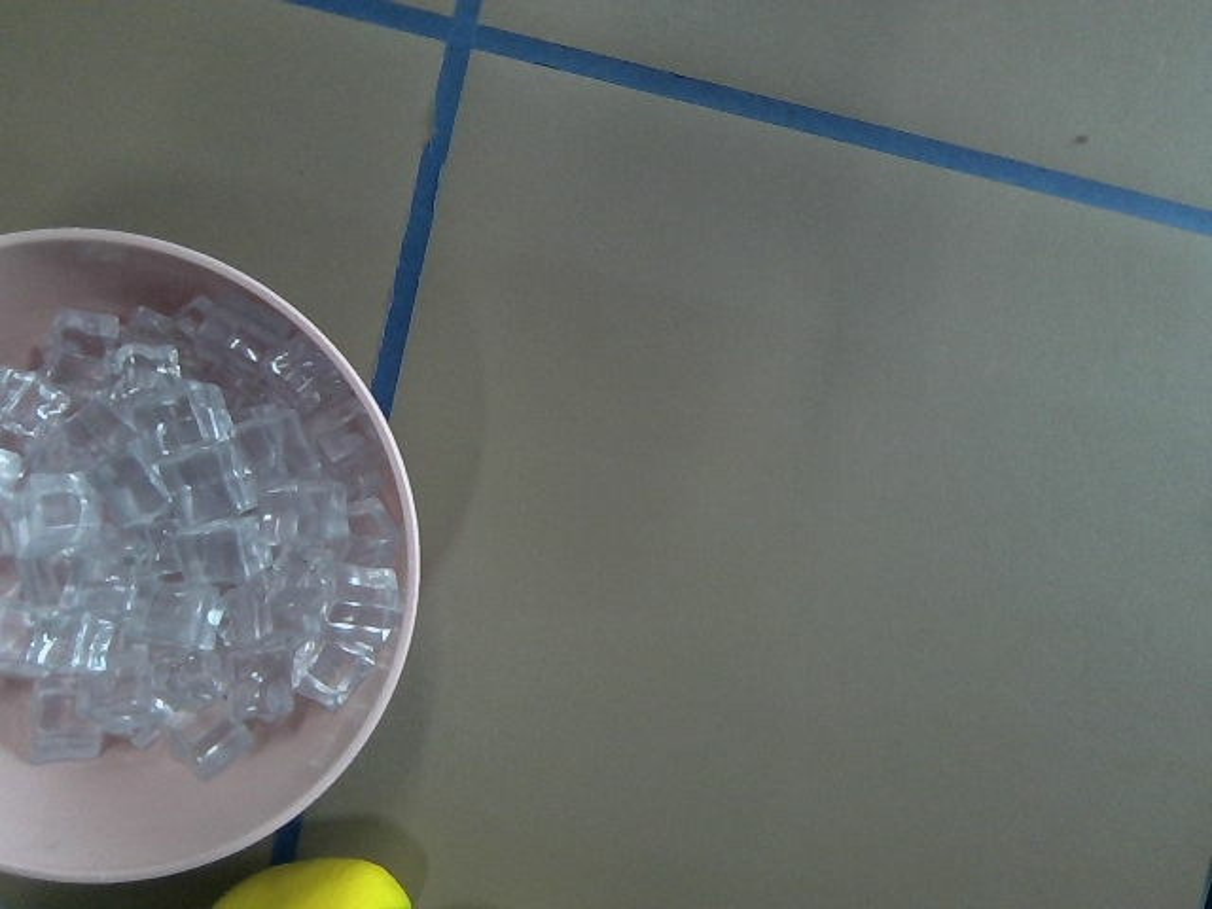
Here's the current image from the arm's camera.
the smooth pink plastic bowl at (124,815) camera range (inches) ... 12
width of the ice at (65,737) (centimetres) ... 2
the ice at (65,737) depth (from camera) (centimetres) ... 31
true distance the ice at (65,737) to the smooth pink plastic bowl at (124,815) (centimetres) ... 4
